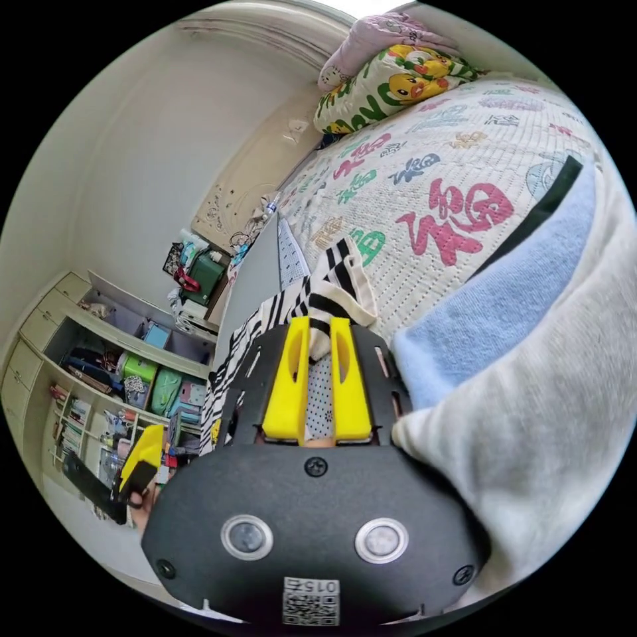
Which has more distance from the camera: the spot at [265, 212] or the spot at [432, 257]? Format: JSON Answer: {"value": "spot at [265, 212]"}
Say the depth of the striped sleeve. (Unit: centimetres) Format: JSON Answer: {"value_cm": 21.4}
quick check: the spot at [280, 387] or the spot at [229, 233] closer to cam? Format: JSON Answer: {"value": "spot at [280, 387]"}
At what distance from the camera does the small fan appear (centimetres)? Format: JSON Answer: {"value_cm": null}
